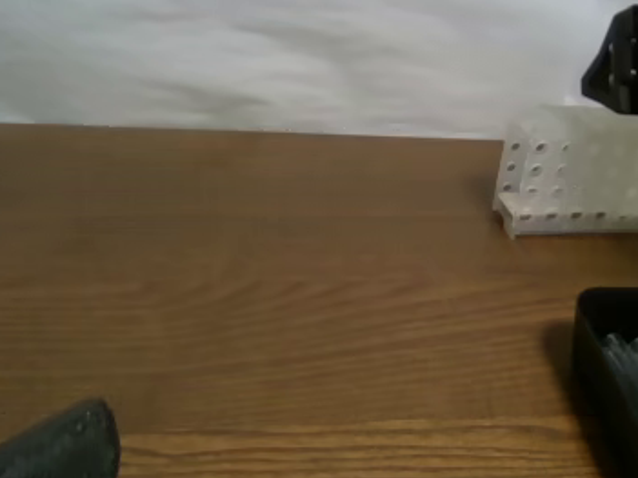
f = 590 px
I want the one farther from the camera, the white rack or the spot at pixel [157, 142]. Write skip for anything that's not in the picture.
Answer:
The spot at pixel [157, 142]
